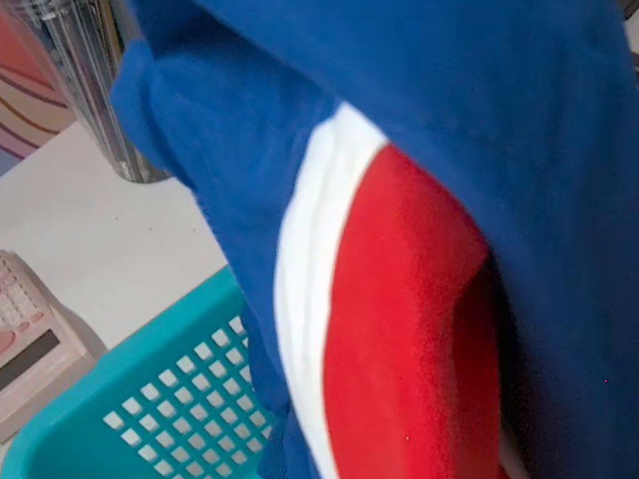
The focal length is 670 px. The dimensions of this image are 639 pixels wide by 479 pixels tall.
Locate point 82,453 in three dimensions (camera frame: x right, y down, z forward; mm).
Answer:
(-110, 98, 341)

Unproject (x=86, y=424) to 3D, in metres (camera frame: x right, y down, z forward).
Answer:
(-0.107, 0.084, 0.339)

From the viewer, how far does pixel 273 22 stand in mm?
113

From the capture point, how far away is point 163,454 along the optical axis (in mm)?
364

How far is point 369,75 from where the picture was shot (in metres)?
0.11

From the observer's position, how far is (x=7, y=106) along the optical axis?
2.326 feet

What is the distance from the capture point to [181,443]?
36.6 centimetres

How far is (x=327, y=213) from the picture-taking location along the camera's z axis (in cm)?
11.2

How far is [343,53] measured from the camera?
0.354 ft

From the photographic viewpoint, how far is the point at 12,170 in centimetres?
66.1

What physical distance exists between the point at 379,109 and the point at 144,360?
26.4cm

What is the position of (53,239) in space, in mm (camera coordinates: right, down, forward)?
(-198, 7, 591)

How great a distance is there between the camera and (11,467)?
32.6 centimetres

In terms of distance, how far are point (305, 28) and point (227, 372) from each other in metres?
0.27
